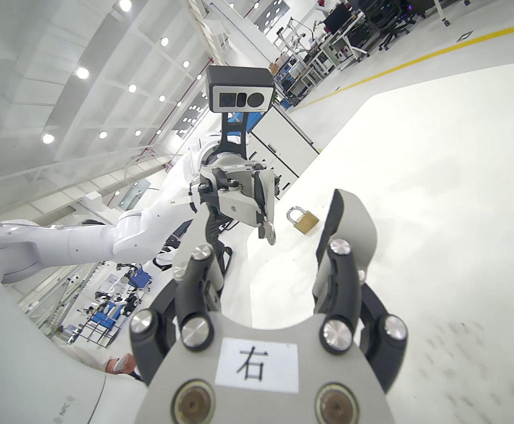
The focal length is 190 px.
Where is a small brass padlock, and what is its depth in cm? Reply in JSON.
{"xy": [307, 221], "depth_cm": 38.6}
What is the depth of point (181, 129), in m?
5.889
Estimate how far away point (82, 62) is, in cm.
271.9
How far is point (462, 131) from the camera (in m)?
0.243
